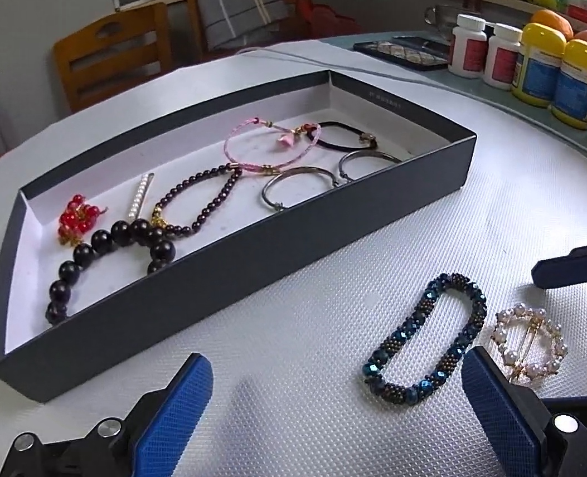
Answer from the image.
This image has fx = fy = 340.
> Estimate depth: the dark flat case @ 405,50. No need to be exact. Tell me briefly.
Looking through the camera, the dark flat case @ 405,50 is about 19 in away.
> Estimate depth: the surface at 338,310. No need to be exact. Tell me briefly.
Looking through the camera, the surface at 338,310 is about 6 in away.
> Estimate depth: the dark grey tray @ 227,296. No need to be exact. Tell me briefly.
Looking through the camera, the dark grey tray @ 227,296 is about 6 in away.
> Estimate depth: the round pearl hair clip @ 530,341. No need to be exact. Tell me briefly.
Looking through the camera, the round pearl hair clip @ 530,341 is about 5 in away.
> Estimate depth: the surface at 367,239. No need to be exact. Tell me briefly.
Looking through the camera, the surface at 367,239 is about 7 in away.
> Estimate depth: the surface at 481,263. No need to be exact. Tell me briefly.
Looking through the camera, the surface at 481,263 is about 6 in away.
